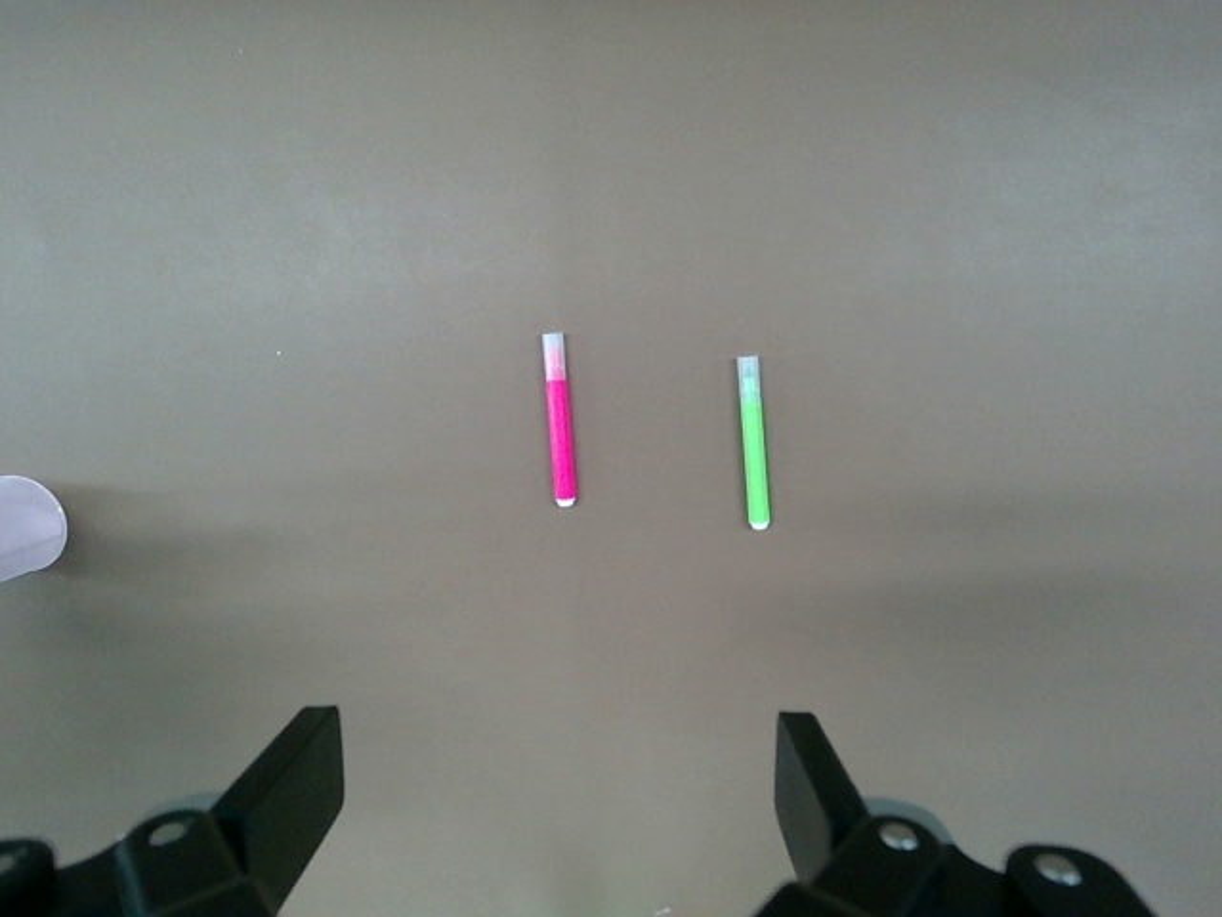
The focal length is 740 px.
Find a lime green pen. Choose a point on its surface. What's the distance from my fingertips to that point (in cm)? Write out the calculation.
Where the fingertips would meet: pixel (567, 730), depth ~ 16.4 cm
Lime green pen: pixel (749, 363), depth ~ 55.7 cm
Ahead = object depth - fingertip depth = 55.7 - 16.4 = 39.3 cm
Right of the fingertips ~ 11.1 cm
Down from the fingertips ~ -13.3 cm
Total distance = sqrt(ahead**2 + right**2 + down**2) = sqrt(39.3**2 + 11.1**2 + (-13.3)**2) = 42.9 cm
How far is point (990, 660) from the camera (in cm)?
58.5
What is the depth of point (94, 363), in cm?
58.9
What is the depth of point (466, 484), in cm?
58.7
